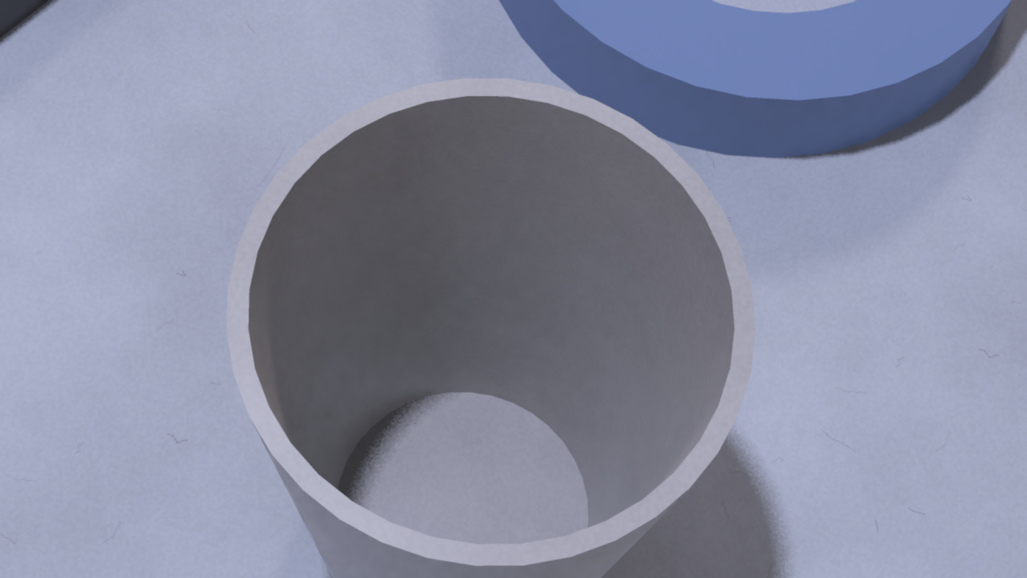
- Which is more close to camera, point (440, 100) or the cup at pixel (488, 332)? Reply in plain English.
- Comparing point (440, 100) with the cup at pixel (488, 332), the nearer to the camera is point (440, 100).
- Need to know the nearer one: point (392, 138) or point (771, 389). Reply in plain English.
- Of point (392, 138) and point (771, 389), the shallower in depth is point (392, 138).
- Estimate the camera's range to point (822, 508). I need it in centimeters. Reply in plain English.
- Point (822, 508) appears at a camera distance of 38.7 centimeters.
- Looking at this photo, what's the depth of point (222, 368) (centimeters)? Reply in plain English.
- From where the picture was taken, point (222, 368) is about 38.9 centimeters away.
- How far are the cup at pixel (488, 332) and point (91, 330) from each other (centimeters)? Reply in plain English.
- A string stretched from the cup at pixel (488, 332) to point (91, 330) would measure 7.9 centimeters.
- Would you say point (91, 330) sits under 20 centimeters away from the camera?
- Nope
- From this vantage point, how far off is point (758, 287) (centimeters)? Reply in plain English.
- In camera coordinates, point (758, 287) has a depth of 40.4 centimeters.
